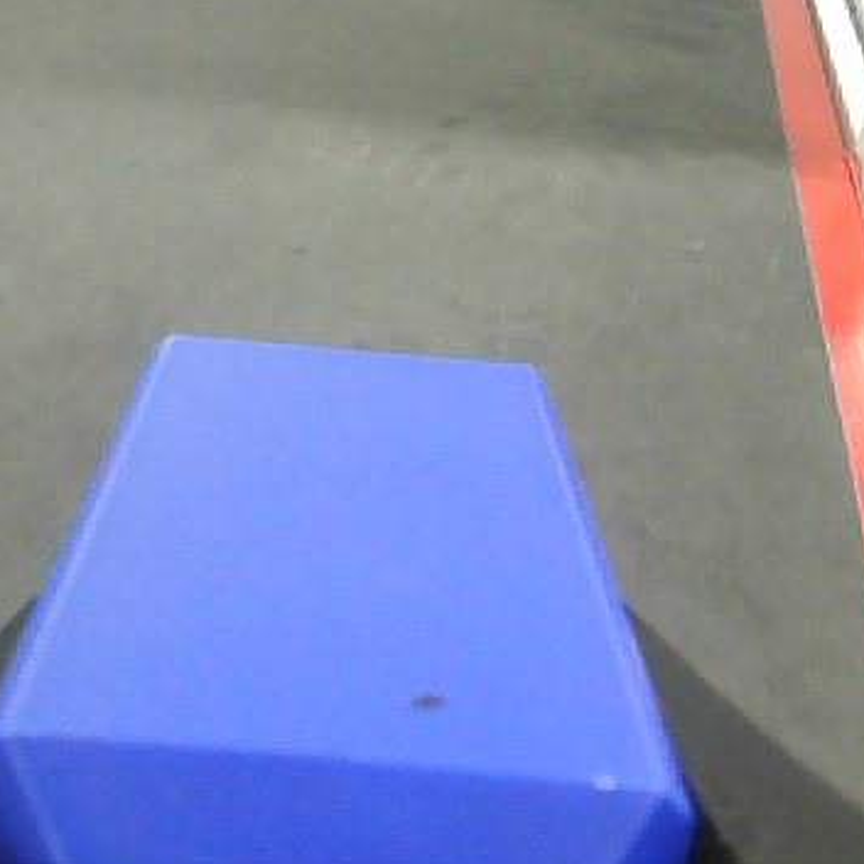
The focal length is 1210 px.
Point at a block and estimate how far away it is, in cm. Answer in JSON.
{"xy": [322, 747], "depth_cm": 8.4}
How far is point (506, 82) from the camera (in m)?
0.701
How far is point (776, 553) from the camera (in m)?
0.422
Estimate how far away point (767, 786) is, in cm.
9.0
